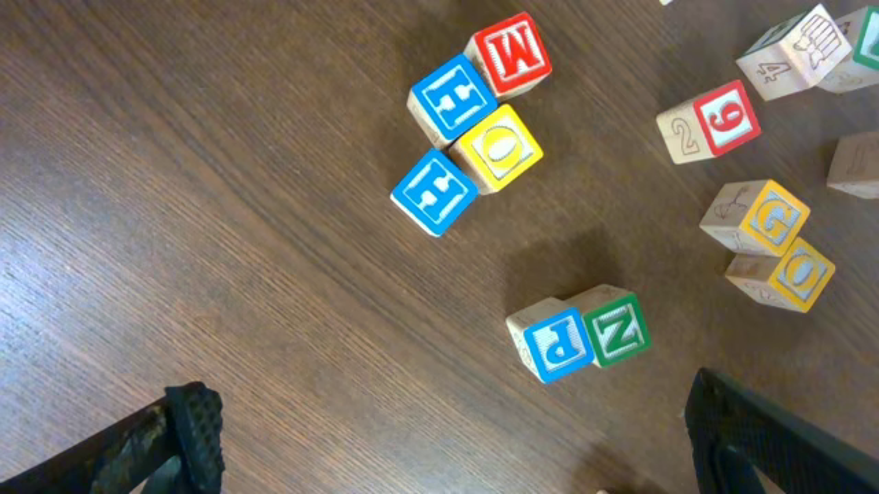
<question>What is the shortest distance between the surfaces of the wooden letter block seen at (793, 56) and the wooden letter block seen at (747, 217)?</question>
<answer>5.2cm.</answer>
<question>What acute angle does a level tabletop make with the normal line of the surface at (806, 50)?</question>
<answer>87 degrees.</answer>
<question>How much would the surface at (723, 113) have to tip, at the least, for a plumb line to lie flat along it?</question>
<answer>89 degrees.</answer>
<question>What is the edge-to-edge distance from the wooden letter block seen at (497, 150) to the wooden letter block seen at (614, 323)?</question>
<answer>6.9cm.</answer>
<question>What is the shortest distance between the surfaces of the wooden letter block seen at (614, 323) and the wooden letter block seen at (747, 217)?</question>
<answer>6.4cm.</answer>
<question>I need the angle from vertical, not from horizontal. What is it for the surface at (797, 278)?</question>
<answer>89 degrees.</answer>
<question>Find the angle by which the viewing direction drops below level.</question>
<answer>82 degrees.</answer>
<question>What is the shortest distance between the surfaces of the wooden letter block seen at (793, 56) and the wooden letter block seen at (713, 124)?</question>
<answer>2.9cm.</answer>
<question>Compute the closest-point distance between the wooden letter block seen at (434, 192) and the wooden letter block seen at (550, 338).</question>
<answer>5.9cm.</answer>
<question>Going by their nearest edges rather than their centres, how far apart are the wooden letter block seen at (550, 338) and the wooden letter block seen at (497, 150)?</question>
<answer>6.2cm.</answer>
